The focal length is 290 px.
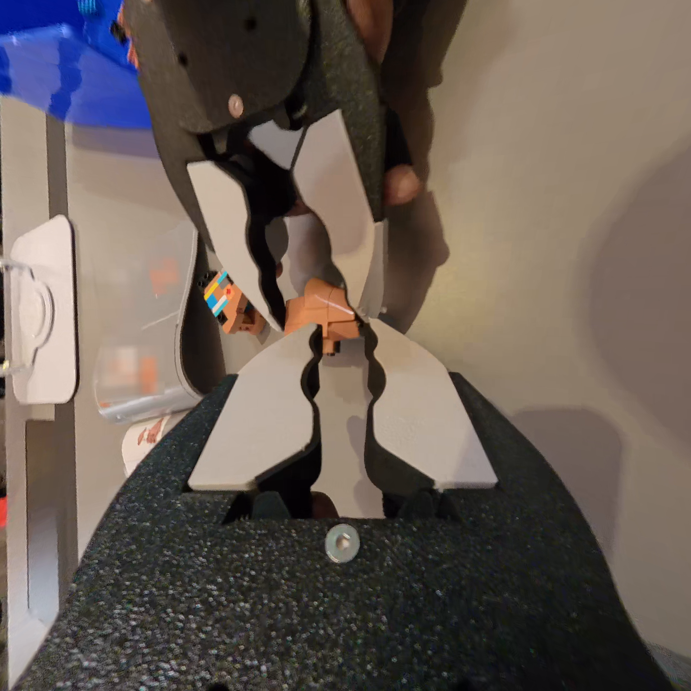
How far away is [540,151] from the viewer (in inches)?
6.05

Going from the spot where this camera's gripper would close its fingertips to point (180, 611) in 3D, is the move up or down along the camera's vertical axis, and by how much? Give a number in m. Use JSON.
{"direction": "down", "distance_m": 0.048}

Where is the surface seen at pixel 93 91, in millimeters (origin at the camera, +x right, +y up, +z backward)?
(-201, 202, -231)

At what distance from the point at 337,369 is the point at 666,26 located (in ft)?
0.770

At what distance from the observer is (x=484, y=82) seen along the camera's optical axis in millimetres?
165

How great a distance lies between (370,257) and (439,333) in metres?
0.073

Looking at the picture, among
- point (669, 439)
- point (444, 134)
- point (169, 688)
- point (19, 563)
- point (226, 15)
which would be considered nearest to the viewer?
point (169, 688)

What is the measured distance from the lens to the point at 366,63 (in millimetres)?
94

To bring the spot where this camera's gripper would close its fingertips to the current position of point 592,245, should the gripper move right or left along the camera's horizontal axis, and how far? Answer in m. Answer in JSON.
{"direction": "right", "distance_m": 0.124}

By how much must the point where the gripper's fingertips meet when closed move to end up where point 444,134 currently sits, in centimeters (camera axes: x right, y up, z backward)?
(6.0, 11.7, -3.0)

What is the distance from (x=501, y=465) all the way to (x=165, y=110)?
17.0cm

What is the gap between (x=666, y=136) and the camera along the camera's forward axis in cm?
13.3

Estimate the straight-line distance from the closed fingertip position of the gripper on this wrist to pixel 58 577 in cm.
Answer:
50.0

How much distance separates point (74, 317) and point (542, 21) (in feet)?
1.594

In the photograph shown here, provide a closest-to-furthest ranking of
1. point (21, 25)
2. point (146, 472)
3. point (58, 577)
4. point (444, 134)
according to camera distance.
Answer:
point (146, 472) → point (444, 134) → point (21, 25) → point (58, 577)

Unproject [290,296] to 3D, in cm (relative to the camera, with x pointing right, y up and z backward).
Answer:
(-4.2, 3.7, -22.0)

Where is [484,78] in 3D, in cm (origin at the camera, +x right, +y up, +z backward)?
(7.9, 15.2, -16.5)

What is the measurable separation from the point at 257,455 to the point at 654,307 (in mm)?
182

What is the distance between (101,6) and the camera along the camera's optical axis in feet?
1.052

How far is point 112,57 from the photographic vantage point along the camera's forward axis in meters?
0.173

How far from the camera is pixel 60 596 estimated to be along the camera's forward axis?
1.151 feet

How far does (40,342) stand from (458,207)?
496 millimetres

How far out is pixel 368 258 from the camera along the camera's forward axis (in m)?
0.128

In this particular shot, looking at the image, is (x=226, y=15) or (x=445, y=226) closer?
(x=226, y=15)

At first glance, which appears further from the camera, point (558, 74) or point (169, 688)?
point (558, 74)

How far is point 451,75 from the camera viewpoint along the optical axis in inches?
6.79

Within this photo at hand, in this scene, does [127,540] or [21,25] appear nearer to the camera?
[127,540]
